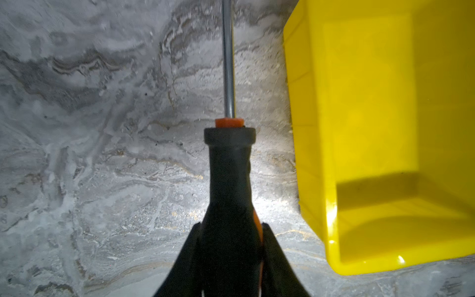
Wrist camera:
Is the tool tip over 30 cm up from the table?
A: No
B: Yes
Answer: A
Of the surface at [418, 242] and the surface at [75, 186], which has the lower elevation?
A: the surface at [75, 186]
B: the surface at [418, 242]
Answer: A
